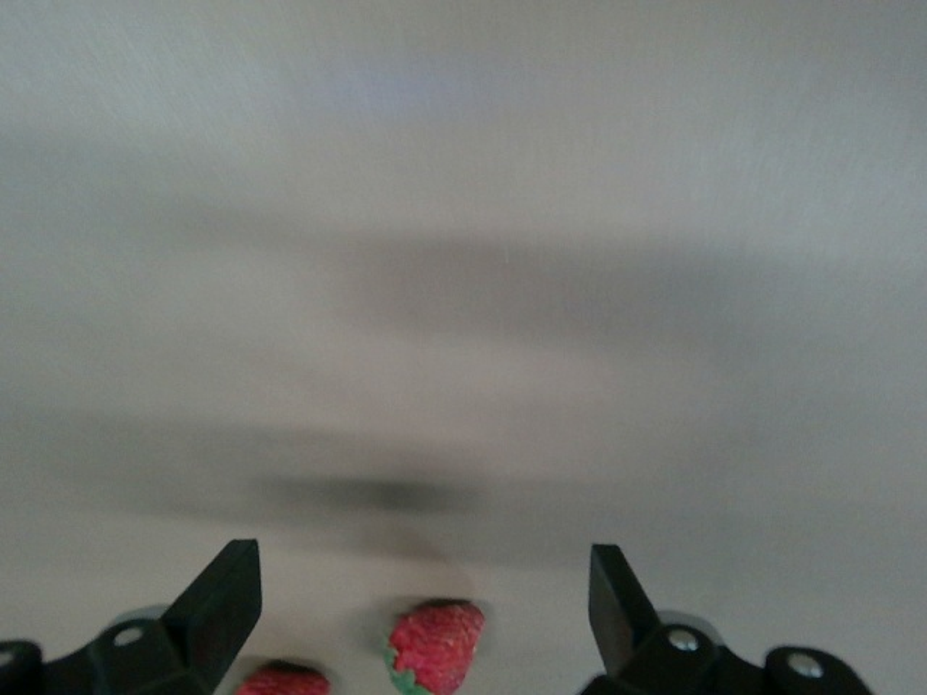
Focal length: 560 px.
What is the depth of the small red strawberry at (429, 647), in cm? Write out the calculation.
True size ≈ 3.1 cm
Edges: (387, 647), (475, 647)
Size in pixels = 475 - 387 = 88 px
Distance = focal length * true size / size in pixels = 560 * 3.1 / 88 = 19.7 cm
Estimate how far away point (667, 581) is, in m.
0.21
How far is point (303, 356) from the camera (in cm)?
17.6
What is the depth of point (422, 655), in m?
0.19
